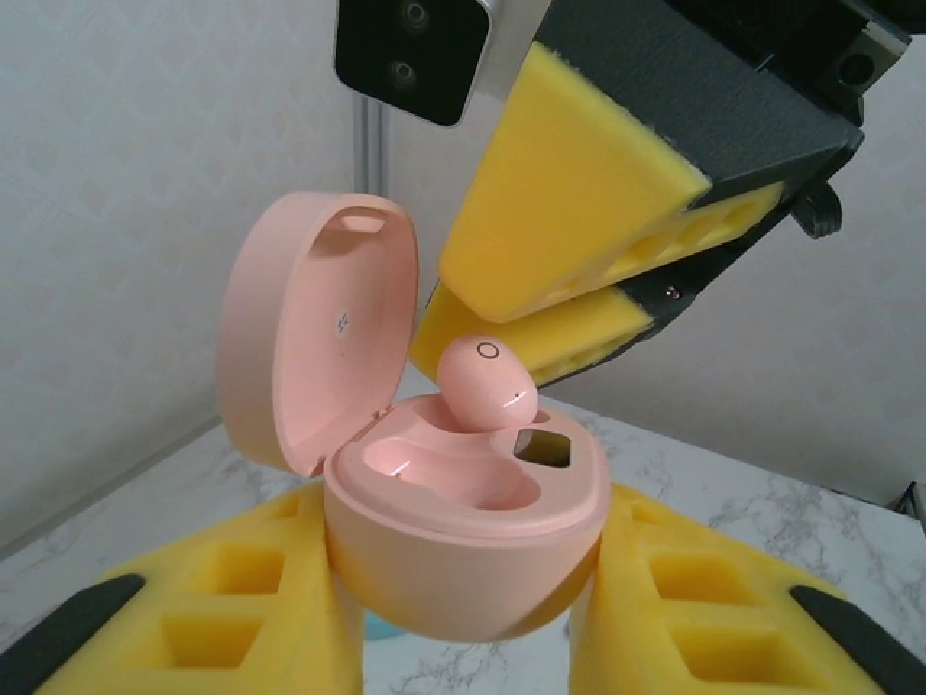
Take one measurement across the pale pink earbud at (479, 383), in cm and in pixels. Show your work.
Real span ≈ 1.6 cm
Opposite edges: (437, 383), (533, 383)
Apparent span = 533 - 437 = 96 px
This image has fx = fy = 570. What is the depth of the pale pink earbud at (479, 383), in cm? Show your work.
Distance = focal length * real span / apparent span = 570 * 1.6 / 96 = 9.5 cm
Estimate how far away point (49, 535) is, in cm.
47.9
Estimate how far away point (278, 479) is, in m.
0.558
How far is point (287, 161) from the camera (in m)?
0.649
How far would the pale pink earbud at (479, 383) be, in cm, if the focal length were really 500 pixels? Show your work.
Distance = focal length * real span / apparent span = 500 * 1.6 / 96 = 8.3 cm
